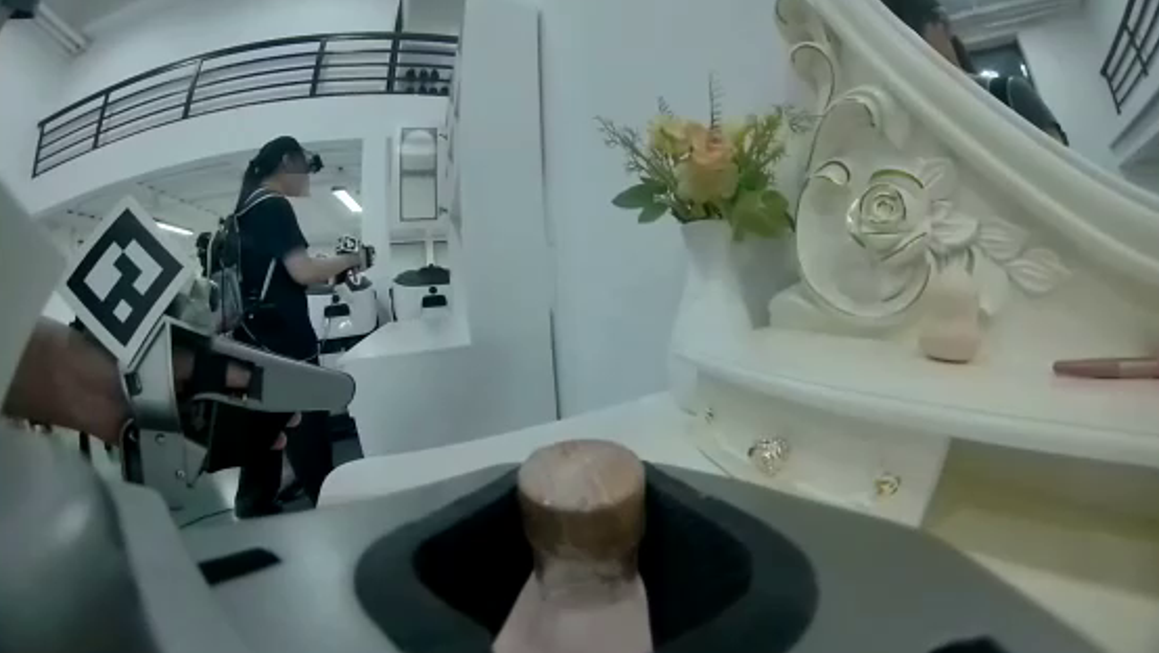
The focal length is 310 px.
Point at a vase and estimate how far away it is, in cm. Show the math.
Position in the image: (710, 317)
Edges: (679, 313), (750, 321)
Size in pixels = sqrt((750 - 679)^2 + (321 - 313)^2) = 71 px
Real size ≈ 7.3 cm
Distance from the camera = focal length * real size / size in pixels = 310 * 7.3 / 71 = 31.9 cm
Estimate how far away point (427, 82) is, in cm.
261.9
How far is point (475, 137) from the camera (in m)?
0.793
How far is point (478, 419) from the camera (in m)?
0.839
